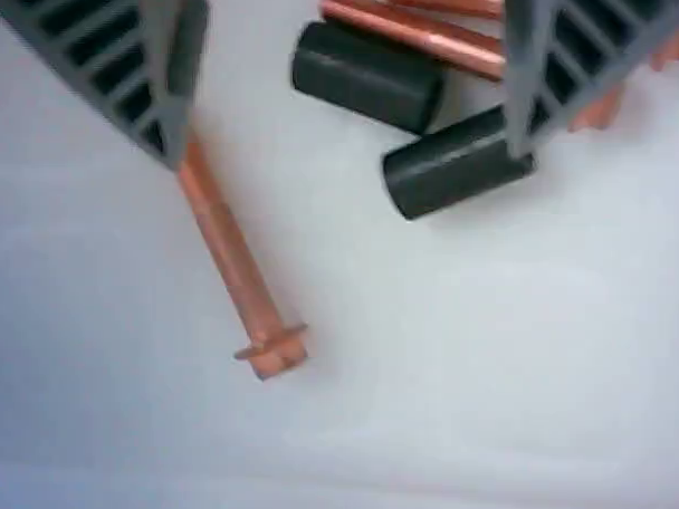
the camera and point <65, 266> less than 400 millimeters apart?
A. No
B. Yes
B
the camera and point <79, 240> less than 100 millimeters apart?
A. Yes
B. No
B
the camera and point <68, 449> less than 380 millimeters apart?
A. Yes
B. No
A
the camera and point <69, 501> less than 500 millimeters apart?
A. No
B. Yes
B
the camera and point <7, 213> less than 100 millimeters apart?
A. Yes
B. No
B
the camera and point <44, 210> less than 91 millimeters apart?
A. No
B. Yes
A
